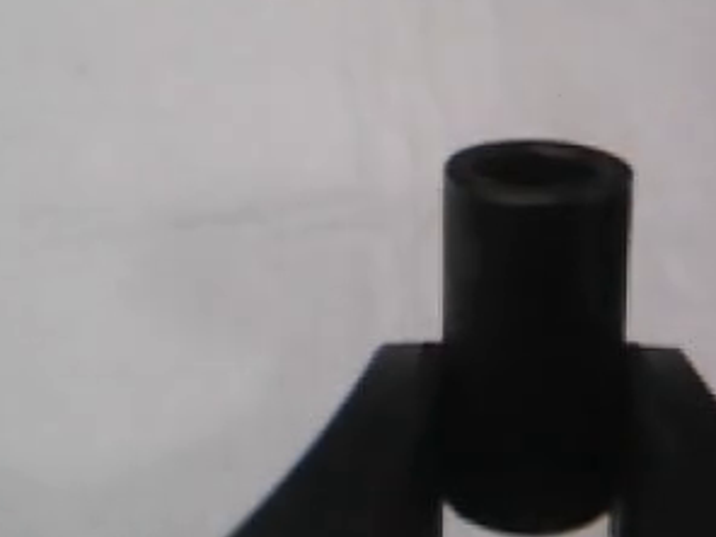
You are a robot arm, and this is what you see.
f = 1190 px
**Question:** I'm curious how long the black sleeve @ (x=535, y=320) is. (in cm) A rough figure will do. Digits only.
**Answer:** 4

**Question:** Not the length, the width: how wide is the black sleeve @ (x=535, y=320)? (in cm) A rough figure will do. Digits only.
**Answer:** 2

